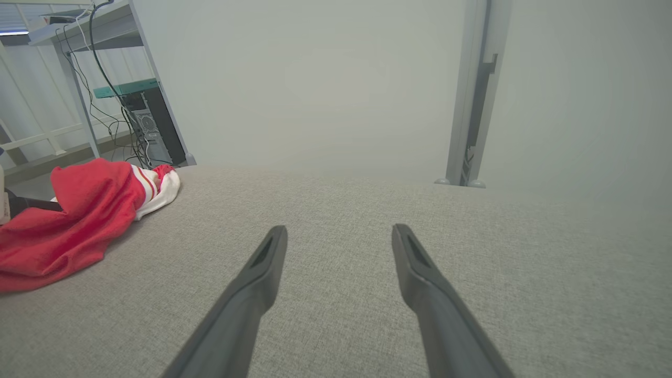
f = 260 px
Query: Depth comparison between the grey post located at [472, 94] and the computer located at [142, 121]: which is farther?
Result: The computer.
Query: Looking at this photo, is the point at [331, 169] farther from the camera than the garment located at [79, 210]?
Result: Yes.
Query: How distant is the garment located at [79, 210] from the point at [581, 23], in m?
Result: 0.733 m.
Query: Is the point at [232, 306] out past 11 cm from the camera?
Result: No.
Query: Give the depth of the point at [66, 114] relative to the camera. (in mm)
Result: 1973 mm.
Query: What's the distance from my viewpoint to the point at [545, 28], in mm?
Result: 417 mm.
